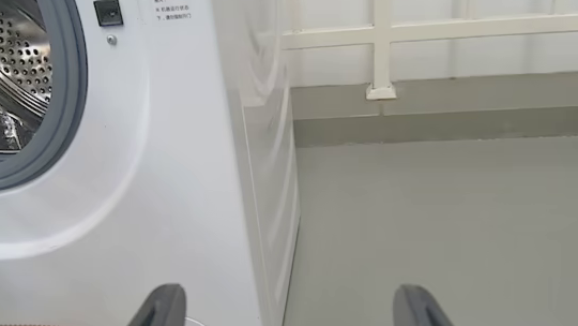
Which has more distance from the camera: the washing machine @ (188, 150) or the white railing @ (551, 23)? -> The white railing
Let me know whether point (380, 41) is farther from the camera than 0.7 meters. -> Yes
What's the distance from my viewpoint to point (270, 260)? (in metres) No need to be exact. -> Roughly 0.62 meters
quick q: point (112, 291) under 1 meter from the cam? -> Yes
Measure how far the white railing @ (551, 23) and the washing machine @ (188, 150) are from each other. (in metres) No need to be exact. -> Roughly 1.02 meters
Give me the range from the camera to point (492, 324). (in metres) No need to be exact. -> Roughly 0.69 meters
